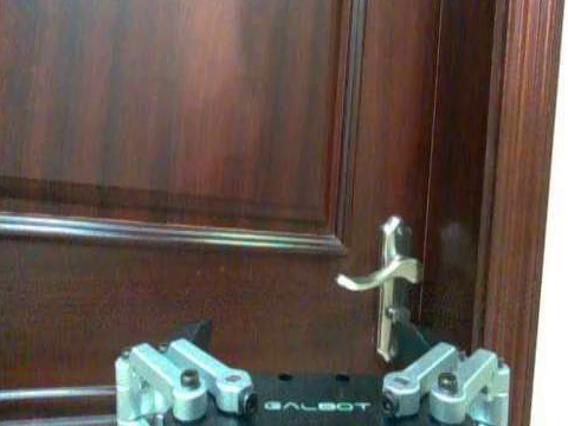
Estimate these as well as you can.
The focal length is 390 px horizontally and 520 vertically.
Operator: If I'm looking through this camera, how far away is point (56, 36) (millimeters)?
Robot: That's 395 millimeters.
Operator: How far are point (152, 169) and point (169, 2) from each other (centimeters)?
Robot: They're about 14.1 centimeters apart.
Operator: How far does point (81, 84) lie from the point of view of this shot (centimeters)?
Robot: 40.4 centimeters.
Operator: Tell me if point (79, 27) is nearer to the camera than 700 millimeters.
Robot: Yes
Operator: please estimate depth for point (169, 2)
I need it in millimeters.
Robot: The depth is 426 millimeters.
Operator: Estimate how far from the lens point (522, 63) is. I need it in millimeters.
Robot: Close to 434 millimeters.
